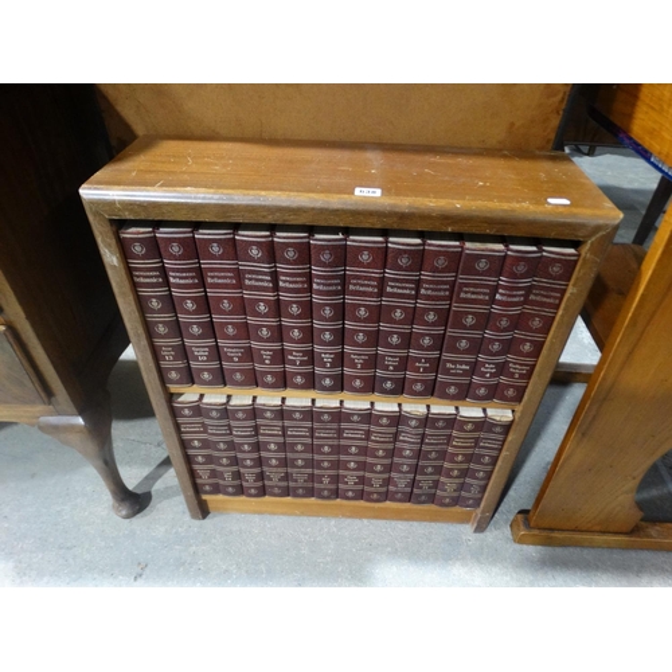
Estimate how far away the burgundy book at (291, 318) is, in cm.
73.5
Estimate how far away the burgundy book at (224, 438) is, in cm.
94.0
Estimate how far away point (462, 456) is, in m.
0.929
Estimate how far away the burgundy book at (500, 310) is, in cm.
72.1
